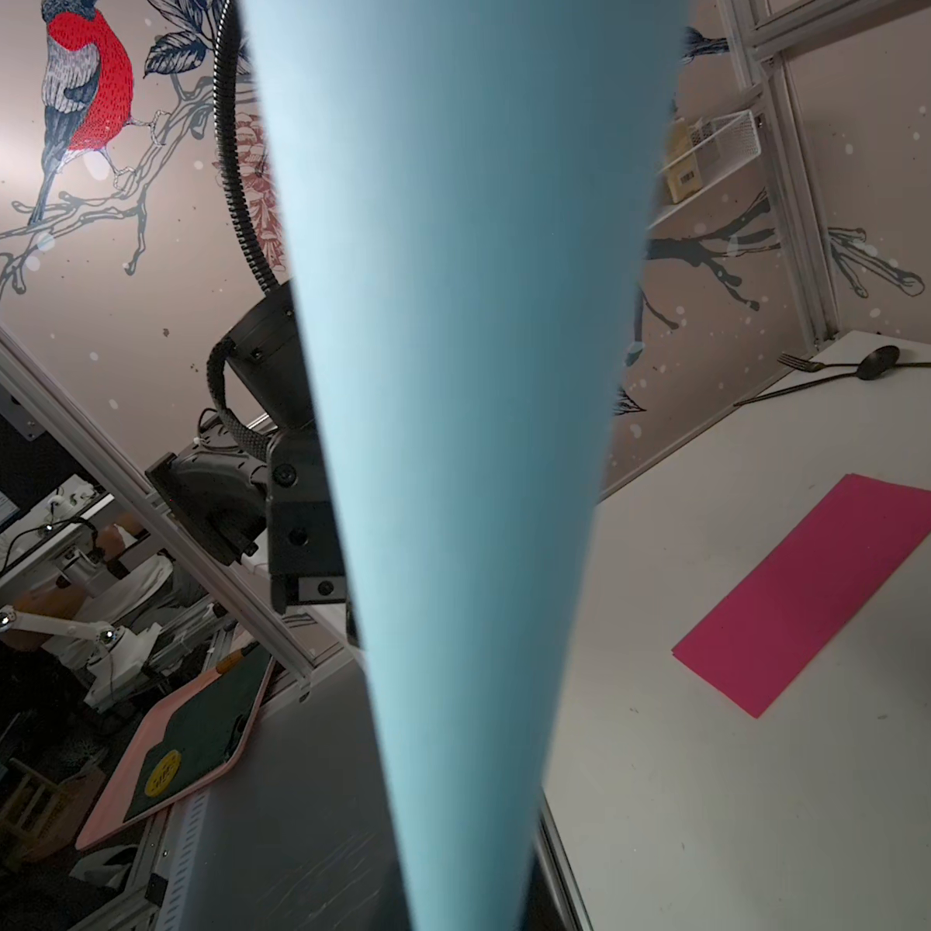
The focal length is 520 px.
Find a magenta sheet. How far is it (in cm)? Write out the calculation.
Location: (809, 586)
Edge pixels: (713, 685), (900, 485)
Size in pixels = √((900 - 713)² + (685 - 485)²) = 274 px
True size ≈ 29.6 cm
Distance from the camera = focal length · true size / size in pixels = 520 · 29.6 / 274 = 56.2 cm
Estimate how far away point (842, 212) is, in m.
0.76
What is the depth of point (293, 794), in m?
0.69
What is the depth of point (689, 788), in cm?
45.8
